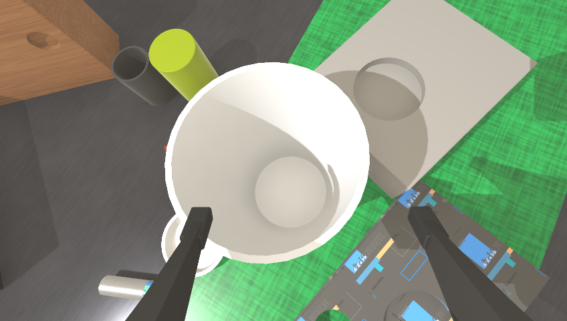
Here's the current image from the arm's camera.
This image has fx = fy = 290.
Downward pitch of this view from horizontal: 74 deg
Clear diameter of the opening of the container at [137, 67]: 0.03 m
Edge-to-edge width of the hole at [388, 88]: 0.05 m
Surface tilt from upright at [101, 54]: 0 deg
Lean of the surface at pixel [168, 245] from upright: 17 deg
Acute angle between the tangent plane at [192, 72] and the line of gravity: 0 deg
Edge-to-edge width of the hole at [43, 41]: 0.02 m
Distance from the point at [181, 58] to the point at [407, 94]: 0.16 m
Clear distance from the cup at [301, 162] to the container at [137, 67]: 0.10 m
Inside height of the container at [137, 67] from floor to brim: 0.04 m
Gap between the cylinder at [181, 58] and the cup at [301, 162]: 0.07 m
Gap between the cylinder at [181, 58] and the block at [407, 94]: 0.08 m
